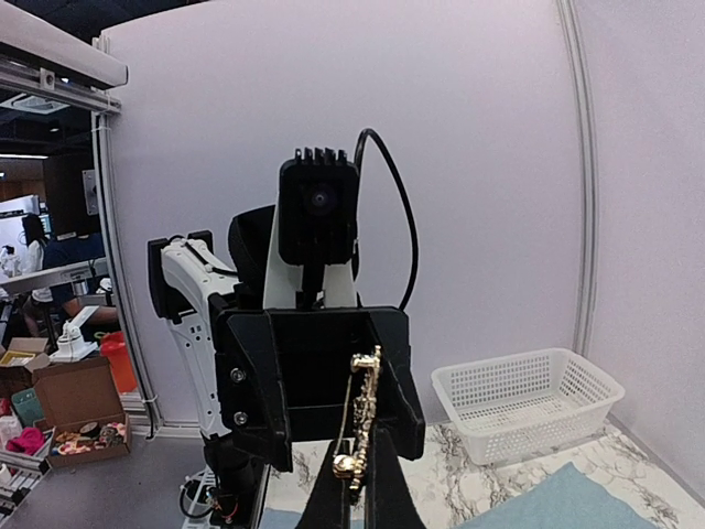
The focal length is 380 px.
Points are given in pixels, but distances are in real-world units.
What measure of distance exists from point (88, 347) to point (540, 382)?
132.6 centimetres

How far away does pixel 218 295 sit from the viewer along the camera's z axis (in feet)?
1.137

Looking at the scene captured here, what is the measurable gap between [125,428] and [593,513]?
930 millimetres

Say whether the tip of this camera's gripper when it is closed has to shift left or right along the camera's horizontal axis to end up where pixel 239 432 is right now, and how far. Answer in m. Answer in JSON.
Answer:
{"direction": "left", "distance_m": 0.048}

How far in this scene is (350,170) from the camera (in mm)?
171

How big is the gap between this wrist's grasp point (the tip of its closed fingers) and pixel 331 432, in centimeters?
9.8

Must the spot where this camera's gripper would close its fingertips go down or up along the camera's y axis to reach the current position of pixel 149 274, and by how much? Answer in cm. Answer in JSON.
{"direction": "up", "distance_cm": 3.2}

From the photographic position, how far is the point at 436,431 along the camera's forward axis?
2.339 feet

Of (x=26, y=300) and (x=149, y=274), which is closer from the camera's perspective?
(x=149, y=274)

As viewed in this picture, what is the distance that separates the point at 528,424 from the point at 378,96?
64.9cm

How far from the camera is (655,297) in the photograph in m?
0.540

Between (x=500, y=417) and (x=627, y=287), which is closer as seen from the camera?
(x=627, y=287)

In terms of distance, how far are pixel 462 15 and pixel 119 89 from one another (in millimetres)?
728

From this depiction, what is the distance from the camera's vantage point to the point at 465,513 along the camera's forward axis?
1.588 feet

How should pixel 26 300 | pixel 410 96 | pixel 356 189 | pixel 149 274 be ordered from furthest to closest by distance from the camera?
1. pixel 26 300
2. pixel 410 96
3. pixel 149 274
4. pixel 356 189

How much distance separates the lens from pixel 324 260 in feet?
0.620

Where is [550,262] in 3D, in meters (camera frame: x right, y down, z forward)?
(0.463, 0.004, 0.764)

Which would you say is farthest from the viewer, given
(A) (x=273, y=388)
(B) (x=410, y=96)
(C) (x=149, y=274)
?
(B) (x=410, y=96)

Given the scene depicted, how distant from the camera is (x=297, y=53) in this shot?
651 millimetres

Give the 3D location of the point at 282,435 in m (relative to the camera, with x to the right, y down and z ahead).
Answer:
(-0.019, 0.056, 0.111)

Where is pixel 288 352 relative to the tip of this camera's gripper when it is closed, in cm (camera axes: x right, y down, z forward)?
(-2.8, -0.7, 8.8)

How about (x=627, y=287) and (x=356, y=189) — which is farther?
(x=627, y=287)

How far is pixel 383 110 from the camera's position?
2.242ft

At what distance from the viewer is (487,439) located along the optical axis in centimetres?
55.0

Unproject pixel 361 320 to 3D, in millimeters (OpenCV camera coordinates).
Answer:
(9, 29, 186)

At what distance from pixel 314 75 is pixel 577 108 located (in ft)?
1.912

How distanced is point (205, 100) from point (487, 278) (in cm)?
67.6
